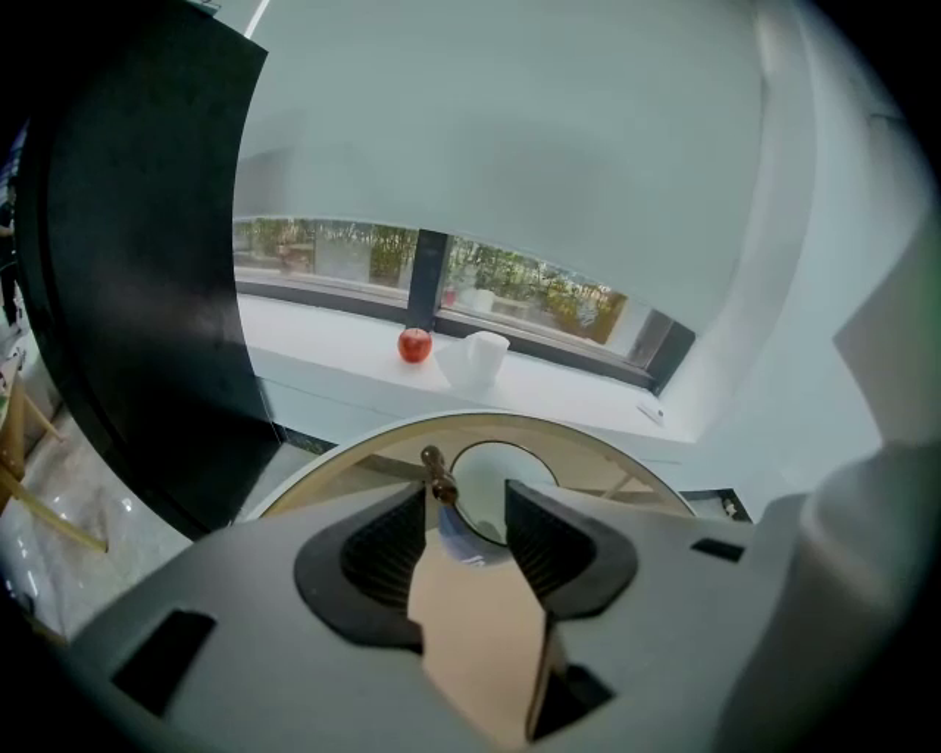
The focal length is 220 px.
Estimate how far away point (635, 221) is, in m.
0.393
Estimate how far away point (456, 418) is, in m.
0.315
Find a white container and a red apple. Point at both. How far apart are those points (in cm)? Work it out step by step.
White container: pixel (484, 358), depth ~ 48.6 cm
Red apple: pixel (415, 346), depth ~ 48.4 cm
Difference in the image plane ~ 15.6 cm
Depth difference = 48.6 - 48.4 = 0.2 cm
Straight-line distance = sqrt(difference in the image plane**2 + depth difference**2) = sqrt(15.6**2 + 0.2**2) = 15.6 cm
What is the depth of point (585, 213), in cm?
40.2
